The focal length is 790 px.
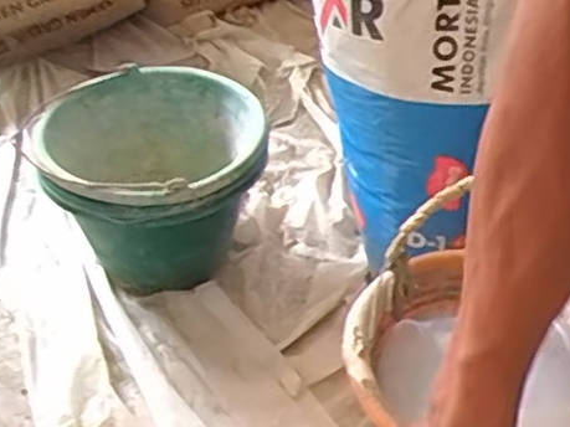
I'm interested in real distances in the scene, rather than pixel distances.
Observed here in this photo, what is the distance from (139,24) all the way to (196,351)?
80.3 centimetres

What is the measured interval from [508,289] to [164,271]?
0.602 metres

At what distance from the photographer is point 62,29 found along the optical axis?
1.364 meters

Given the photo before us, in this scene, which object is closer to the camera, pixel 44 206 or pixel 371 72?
pixel 371 72

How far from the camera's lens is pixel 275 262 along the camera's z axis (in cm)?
100.9

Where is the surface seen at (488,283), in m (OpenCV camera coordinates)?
(0.095, 0.033, 0.372)

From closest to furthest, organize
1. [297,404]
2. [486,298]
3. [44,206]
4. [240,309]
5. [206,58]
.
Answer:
[486,298] → [297,404] → [240,309] → [44,206] → [206,58]

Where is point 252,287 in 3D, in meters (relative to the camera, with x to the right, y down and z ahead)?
(-0.040, 0.092, 0.977)

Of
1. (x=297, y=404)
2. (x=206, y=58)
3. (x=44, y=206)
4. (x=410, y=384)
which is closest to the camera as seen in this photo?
(x=410, y=384)

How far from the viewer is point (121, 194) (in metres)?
0.810

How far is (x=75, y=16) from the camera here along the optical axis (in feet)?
4.480

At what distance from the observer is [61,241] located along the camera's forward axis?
102.2 cm

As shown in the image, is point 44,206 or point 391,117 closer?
point 391,117

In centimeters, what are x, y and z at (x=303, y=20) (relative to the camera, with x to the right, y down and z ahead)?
(3.4, -35.8, 145.9)

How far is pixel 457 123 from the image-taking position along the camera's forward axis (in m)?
0.790

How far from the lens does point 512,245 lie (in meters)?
0.357

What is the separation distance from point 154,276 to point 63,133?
0.676 feet

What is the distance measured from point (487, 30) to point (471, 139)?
11.0cm

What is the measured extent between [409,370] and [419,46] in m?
0.312

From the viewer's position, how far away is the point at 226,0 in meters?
1.549

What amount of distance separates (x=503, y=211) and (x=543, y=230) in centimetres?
1.9

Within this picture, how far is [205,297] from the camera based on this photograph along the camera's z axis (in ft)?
3.151

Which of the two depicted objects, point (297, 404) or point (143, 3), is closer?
point (297, 404)
